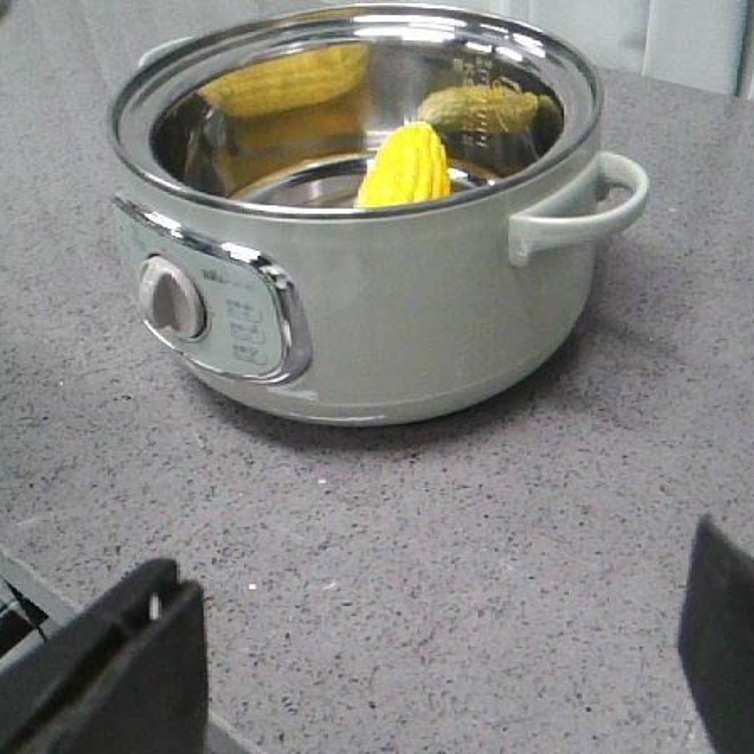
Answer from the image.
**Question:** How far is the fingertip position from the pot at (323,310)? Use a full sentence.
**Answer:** The gap from the gripper tips to the pot at (323,310) is around 244 mm.

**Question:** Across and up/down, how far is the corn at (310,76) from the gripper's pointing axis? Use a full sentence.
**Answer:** The in-plane displacement from the gripper axis to the corn at (310,76) amounts to 73 mm to the left and 69 mm up.

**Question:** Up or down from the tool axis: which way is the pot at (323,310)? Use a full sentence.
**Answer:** In the tool frame, pointing straight at the pot at (323,310) requires the gripper to move down.

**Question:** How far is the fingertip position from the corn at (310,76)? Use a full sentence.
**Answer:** The gap from the gripper tips to the corn at (310,76) is around 439 mm.

